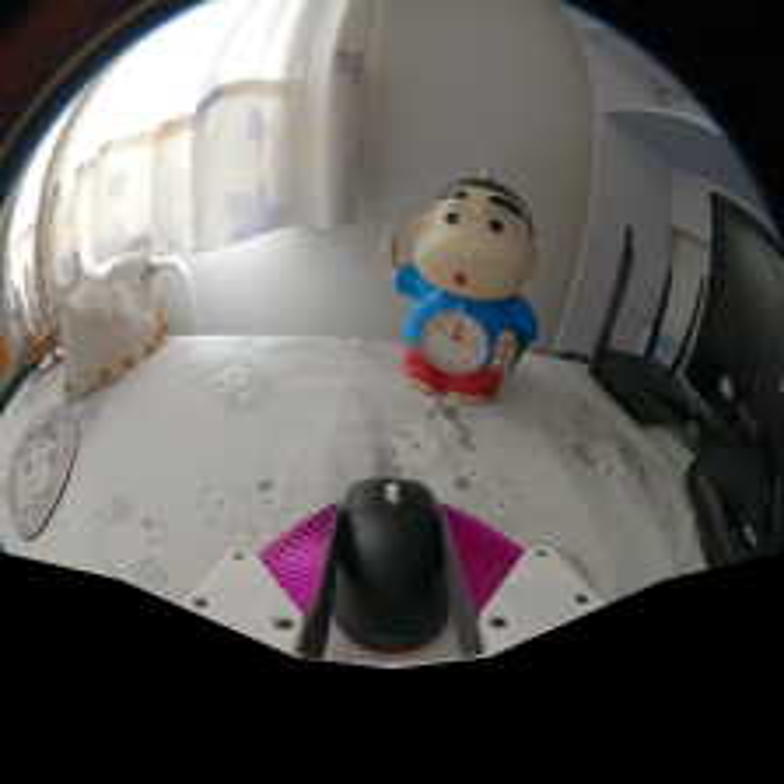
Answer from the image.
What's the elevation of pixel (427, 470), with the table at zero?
0 millimeters
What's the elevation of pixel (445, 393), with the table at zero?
0 millimeters
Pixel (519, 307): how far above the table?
106 millimeters
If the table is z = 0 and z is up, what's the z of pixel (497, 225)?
181 millimeters
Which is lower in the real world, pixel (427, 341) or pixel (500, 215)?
pixel (427, 341)
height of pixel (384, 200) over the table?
174 millimeters
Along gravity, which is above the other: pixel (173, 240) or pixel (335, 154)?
pixel (335, 154)
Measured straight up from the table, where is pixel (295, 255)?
50 millimeters
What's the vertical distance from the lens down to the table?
195 millimeters
